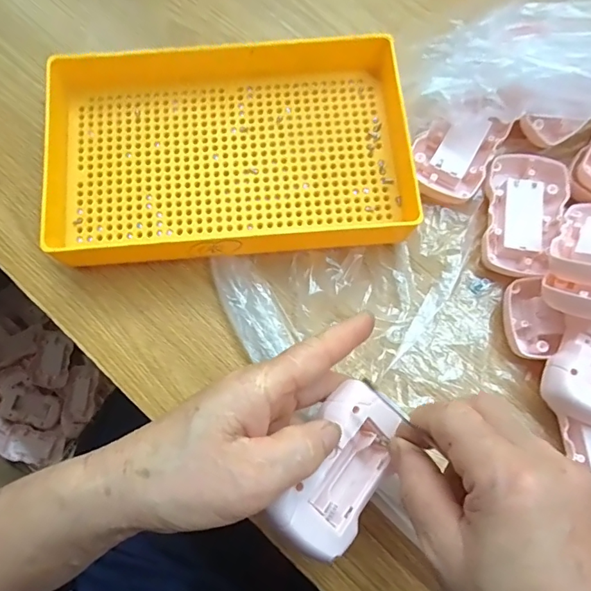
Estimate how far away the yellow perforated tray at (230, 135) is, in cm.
32.9
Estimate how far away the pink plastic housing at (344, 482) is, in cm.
23.6
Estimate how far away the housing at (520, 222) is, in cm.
32.5
